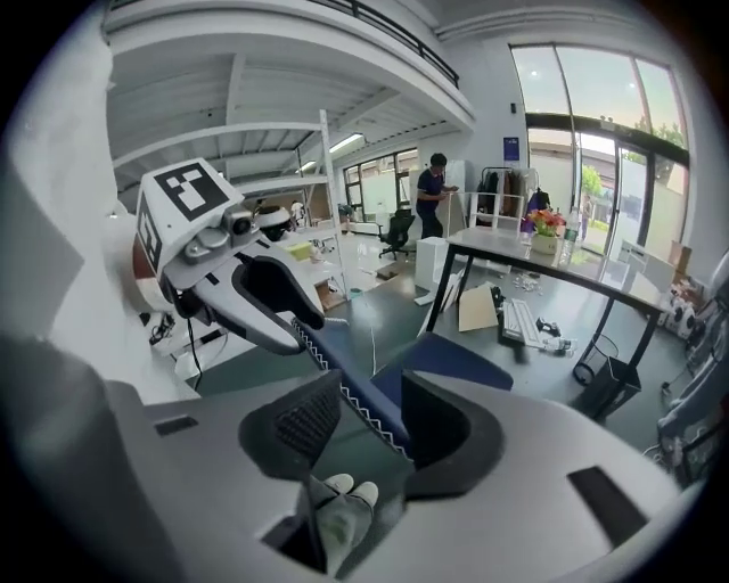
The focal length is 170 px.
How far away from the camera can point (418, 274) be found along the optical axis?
1.85 meters

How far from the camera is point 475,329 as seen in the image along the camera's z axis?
1239mm

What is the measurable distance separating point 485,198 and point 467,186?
2.266 feet

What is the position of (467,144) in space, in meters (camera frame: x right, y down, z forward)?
(2.186, -3.011, 2.722)

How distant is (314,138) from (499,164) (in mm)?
4017

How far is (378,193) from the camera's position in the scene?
536.4cm

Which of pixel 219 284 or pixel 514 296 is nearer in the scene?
pixel 219 284

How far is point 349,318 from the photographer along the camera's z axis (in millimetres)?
1531

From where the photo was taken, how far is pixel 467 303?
142.5 cm

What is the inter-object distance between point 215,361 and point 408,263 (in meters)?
2.98

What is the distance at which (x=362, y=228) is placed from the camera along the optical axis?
235.86 inches

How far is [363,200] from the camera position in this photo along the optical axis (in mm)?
5982

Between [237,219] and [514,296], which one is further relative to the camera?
[514,296]

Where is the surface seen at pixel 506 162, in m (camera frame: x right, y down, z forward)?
(2.730, -2.380, 2.328)

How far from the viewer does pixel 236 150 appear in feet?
3.54

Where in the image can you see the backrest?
(355,392)

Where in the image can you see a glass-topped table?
(548, 262)

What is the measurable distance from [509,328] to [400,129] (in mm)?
4747

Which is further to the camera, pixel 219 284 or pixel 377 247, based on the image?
pixel 377 247
